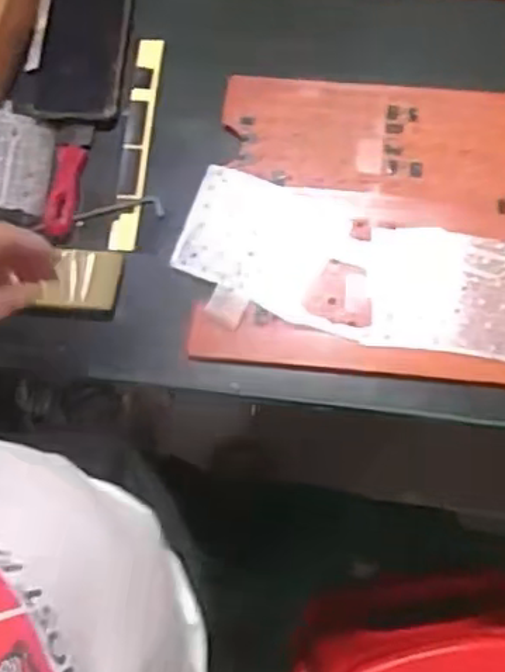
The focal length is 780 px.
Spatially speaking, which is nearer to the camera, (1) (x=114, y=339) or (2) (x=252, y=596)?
(1) (x=114, y=339)

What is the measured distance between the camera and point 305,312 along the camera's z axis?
629mm

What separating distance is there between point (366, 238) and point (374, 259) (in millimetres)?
21

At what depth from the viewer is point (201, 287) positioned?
0.649 meters

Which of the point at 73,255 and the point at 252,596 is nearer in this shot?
the point at 73,255

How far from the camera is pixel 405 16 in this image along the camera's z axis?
0.707 metres

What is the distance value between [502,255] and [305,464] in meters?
0.763

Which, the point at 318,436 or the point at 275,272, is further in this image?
the point at 318,436

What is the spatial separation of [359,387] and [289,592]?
0.818m

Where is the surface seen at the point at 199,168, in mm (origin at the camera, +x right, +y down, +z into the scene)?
(-46, -148, 677)

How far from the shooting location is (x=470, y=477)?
1.264 meters

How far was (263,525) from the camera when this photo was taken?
1.398 metres

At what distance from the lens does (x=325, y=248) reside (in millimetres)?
638

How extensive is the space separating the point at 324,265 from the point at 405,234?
0.243 ft

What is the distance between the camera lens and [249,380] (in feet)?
2.072

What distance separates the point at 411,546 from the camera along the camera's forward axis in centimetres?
133.8

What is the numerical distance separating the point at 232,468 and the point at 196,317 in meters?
0.752

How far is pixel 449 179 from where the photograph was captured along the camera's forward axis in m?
0.647

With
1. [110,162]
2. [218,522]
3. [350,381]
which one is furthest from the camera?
[218,522]

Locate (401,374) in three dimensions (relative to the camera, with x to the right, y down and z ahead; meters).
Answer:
(0.117, 0.029, 0.613)

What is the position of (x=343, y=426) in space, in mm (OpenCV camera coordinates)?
(152, 145, 1302)

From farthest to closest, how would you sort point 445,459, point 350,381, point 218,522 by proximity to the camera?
point 218,522 > point 445,459 > point 350,381

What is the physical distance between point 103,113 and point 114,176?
2.41 inches
